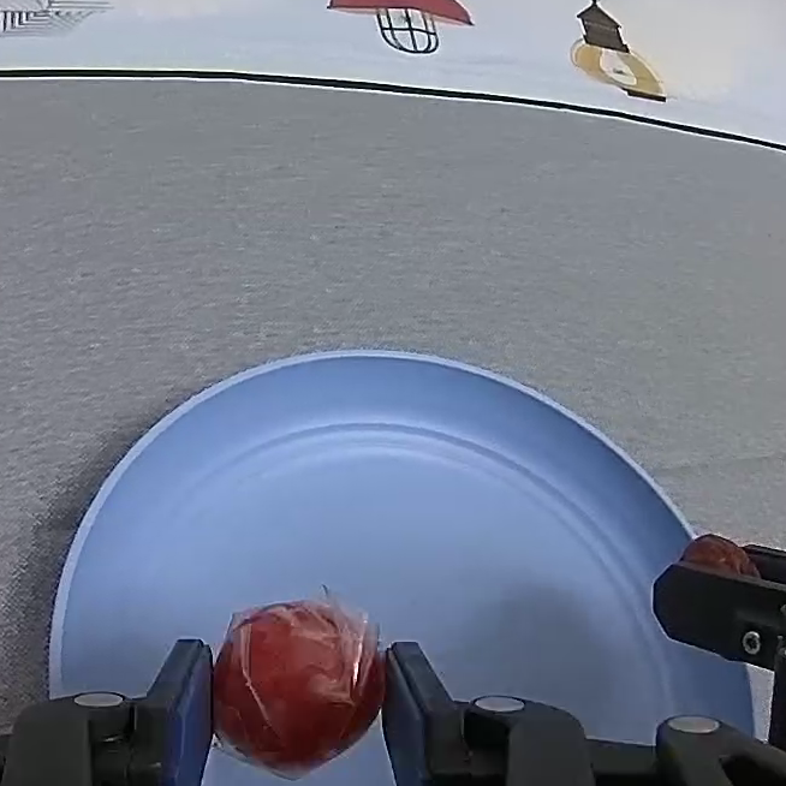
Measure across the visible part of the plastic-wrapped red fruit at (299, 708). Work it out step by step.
Actual size ≈ 3.0 cm
Opposite edges: (299, 601), (299, 775)
Size in the image = 775 − 601 = 174 px
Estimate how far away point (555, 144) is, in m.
0.41
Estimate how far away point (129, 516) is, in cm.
22.9
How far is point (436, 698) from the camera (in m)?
0.12
